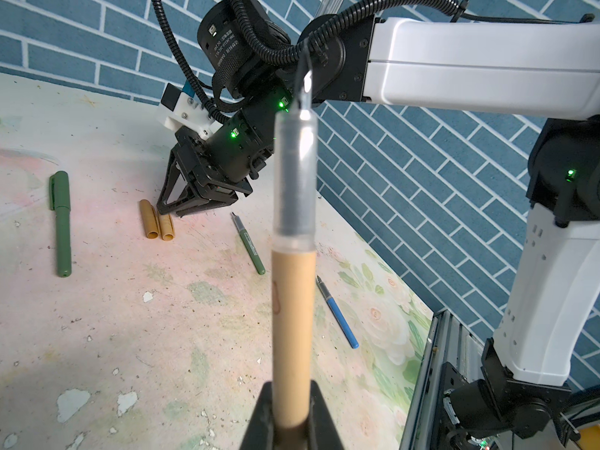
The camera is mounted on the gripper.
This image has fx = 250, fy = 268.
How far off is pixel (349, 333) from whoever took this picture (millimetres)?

385 millimetres

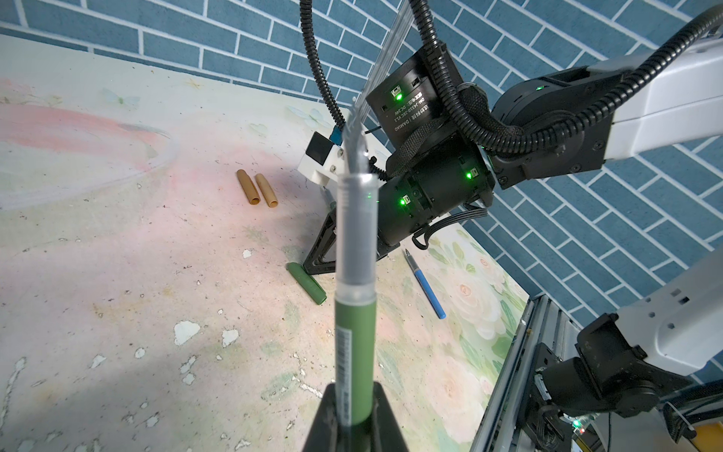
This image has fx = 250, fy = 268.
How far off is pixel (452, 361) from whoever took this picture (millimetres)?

347 millimetres

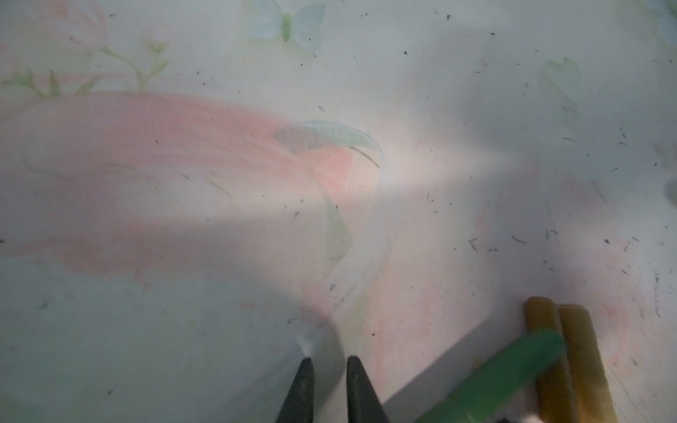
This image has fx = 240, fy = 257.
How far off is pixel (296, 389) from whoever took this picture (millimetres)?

76 millimetres

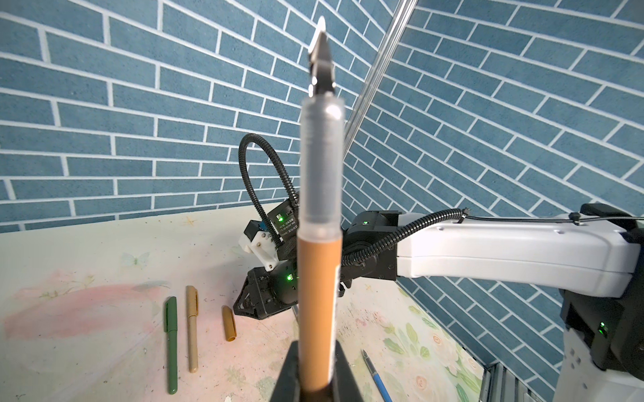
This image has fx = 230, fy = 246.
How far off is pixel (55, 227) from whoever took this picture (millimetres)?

411 millimetres

